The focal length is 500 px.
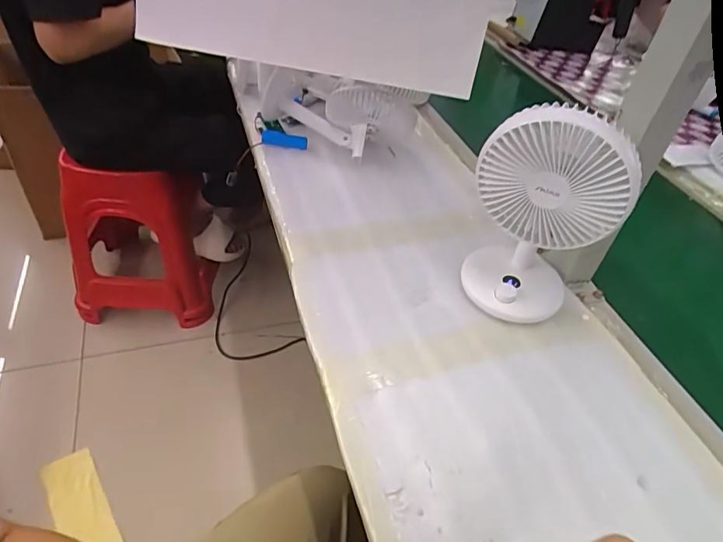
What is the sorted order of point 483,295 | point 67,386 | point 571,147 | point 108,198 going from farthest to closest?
1. point 67,386
2. point 108,198
3. point 483,295
4. point 571,147

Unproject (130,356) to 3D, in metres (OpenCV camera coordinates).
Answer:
(-0.675, 0.251, 1.452)

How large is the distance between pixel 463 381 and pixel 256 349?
1.105 m

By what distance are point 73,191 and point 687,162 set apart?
1.386 m

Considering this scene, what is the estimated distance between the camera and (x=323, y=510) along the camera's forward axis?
556mm

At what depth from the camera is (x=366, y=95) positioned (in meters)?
0.631

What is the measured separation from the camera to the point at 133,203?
4.161 ft

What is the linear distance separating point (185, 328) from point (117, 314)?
0.643 ft

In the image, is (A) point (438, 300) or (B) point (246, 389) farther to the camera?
(B) point (246, 389)

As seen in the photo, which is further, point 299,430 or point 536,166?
point 299,430

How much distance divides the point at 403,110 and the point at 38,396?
1354 millimetres

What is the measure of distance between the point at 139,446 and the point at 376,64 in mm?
1244

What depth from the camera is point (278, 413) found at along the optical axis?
138.7 centimetres

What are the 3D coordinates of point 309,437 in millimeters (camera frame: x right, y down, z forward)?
(-143, 455, 1358)

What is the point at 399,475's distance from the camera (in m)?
0.387

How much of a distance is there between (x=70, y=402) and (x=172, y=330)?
33.3cm

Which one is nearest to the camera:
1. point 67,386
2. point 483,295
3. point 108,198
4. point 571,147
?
point 571,147

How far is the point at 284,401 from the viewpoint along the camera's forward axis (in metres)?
1.396

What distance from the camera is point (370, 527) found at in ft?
1.197

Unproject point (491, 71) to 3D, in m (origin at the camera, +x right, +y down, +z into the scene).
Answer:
(0.293, -0.449, 1.119)

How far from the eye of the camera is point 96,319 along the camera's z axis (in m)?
1.499

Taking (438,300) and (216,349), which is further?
(216,349)

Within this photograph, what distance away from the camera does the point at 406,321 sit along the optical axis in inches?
20.62
